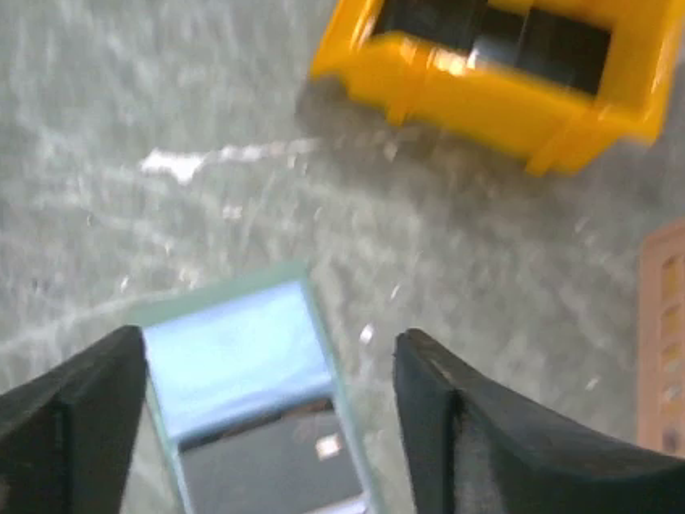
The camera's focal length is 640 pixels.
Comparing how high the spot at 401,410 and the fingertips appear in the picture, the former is lower.
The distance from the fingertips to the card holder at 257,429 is 8 inches.
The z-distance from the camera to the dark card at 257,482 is 13 inches.
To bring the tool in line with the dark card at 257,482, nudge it left.
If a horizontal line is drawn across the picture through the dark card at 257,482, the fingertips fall above it.
